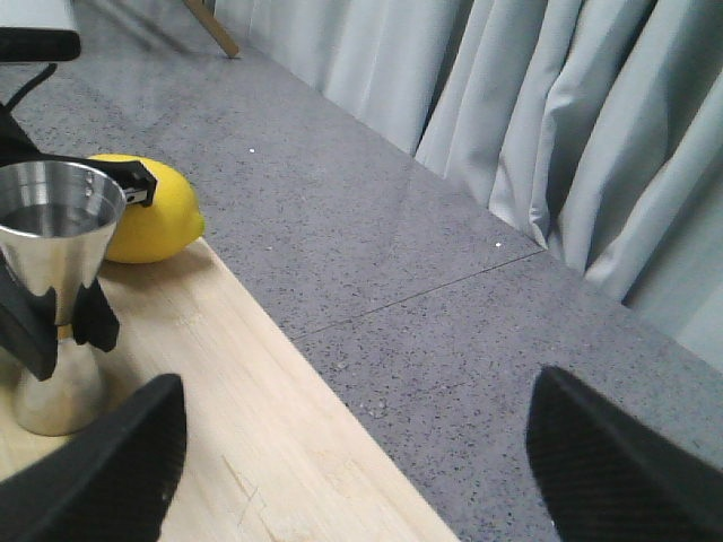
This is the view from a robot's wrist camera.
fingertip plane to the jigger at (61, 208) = 10.3 cm
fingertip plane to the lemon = 21.1 cm
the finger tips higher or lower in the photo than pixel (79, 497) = Higher
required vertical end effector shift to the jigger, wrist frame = 1.6 cm up
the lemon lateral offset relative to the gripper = 12.2 cm to the left
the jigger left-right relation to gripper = Left
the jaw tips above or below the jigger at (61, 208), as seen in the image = Below
